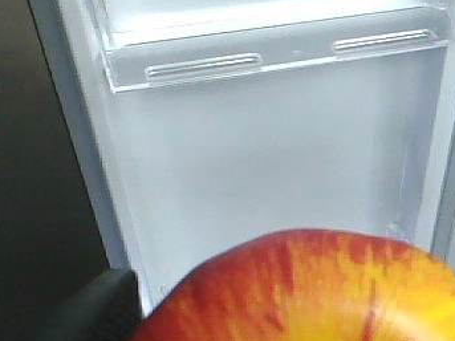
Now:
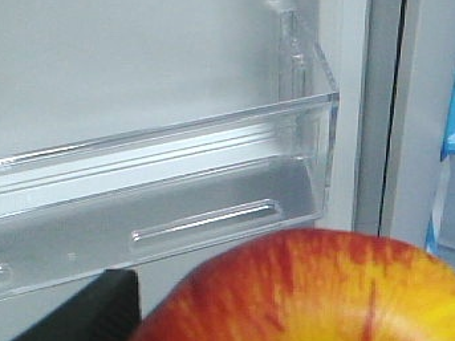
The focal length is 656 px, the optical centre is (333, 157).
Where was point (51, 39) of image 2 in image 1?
out of view
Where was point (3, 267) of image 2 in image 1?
[253, 54]
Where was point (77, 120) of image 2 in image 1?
out of view
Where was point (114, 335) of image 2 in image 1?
on the gripper
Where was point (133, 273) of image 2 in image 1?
on the gripper
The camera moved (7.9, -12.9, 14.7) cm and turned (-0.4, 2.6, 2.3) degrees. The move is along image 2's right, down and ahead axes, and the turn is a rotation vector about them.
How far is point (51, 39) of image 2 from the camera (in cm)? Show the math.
Same point in image 1: out of view, so can't triangulate
Depth ≈ 32.4 cm
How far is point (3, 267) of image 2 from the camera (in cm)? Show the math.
Same point in image 1: (253, 54)
Lens distortion: small
With the camera's turn undone = (253, 54) rotated by (0.4, -2.6, -2.3) degrees = (218, 53)
Shift in x = 218 − 3 = 215 px
Pixels from centre = 218 − 333 = -115 px
Depth = (focal length × move right − pixels from centre × move ahead) / shift = (656 × 7.9 − (-115) × 14.7) / 215 = (5182.4 − (-1690.5)) / 215 = 6872.9 / 215 = 32.0 cm
